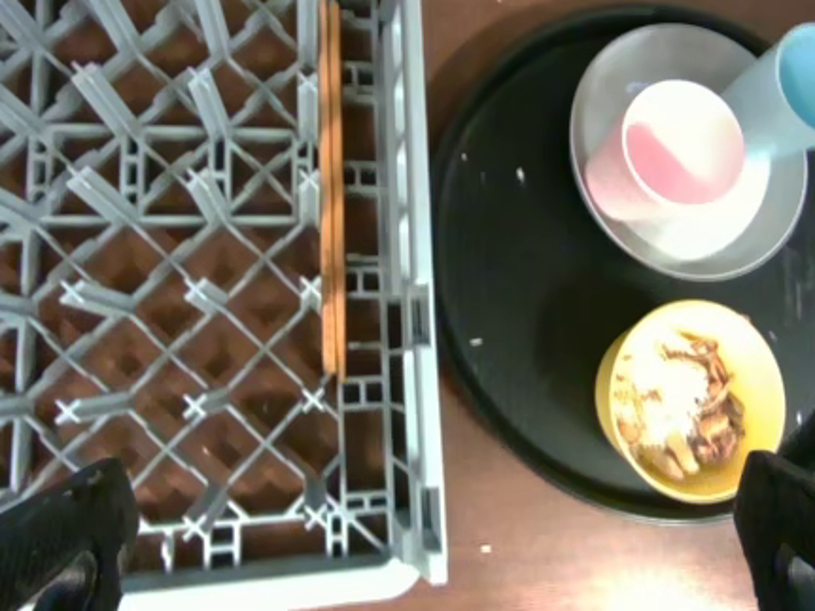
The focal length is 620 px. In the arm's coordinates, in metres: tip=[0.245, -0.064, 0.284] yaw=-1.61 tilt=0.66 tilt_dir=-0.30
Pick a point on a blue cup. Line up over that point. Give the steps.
Blue cup: at (802, 99)
Going straight down, the gripper lands at: (344, 411)
Error right in the picture ≈ 0.280 m
Error up in the picture ≈ 0.197 m
Picture right, in the arm's axes = (cos(yaw), sin(yaw)) = (cos(-1.61), sin(-1.61)) = (-0.039, -0.999)
Picture up, in the arm's axes = (-sin(yaw), cos(yaw)) = (0.999, -0.039)
Move = error right · picture right + error up · picture up = 0.280 · (-0.039, -0.999) + 0.197 · (0.999, -0.039) = (0.186, -0.287) m
Target = tip + move = (0.245, -0.064) + (0.186, -0.287) = (0.431, -0.351) m
Length of the move = √(0.186² + (-0.287)²) = 0.342 m
Lined up before moving (within 0.02 m)? 0.342 ≥ 0.02, so no
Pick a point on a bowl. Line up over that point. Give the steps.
Bowl: at (706, 318)
Going straight down, the gripper lands at: (344, 411)
Error right in the picture ≈ 0.231 m
Error up in the picture ≈ 0.059 m
Picture right, in the arm's axes = (cos(yaw), sin(yaw)) = (cos(-1.61), sin(-1.61)) = (-0.039, -0.999)
Picture up, in the arm's axes = (-sin(yaw), cos(yaw)) = (0.999, -0.039)
Move = error right · picture right + error up · picture up = 0.231 · (-0.039, -0.999) + 0.059 · (0.999, -0.039) = (0.050, -0.233) m
Target = tip + move = (0.245, -0.064) + (0.050, -0.233) = (0.295, -0.297) m
Length of the move = √(0.050² + (-0.233)²) = 0.238 m
Lined up before moving (within 0.02 m)? 0.238 ≥ 0.02, so no
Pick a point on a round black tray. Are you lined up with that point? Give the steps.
Round black tray: at (545, 290)
Going straight down, the gripper lands at: (344, 411)
Error right in the picture ≈ 0.132 m
Error up in the picture ≈ 0.079 m
Picture right, in the arm's axes = (cos(yaw), sin(yaw)) = (cos(-1.61), sin(-1.61)) = (-0.039, -0.999)
Picture up, in the arm's axes = (-sin(yaw), cos(yaw)) = (0.999, -0.039)
Move = error right · picture right + error up · picture up = 0.132 · (-0.039, -0.999) + 0.079 · (0.999, -0.039) = (0.074, -0.135) m
Target = tip + move = (0.245, -0.064) + (0.074, -0.135) = (0.319, -0.199) m
Length of the move = √(0.074² + (-0.135)²) = 0.154 m
Lined up (within 0.02 m)? 0.154 ≥ 0.02, so no
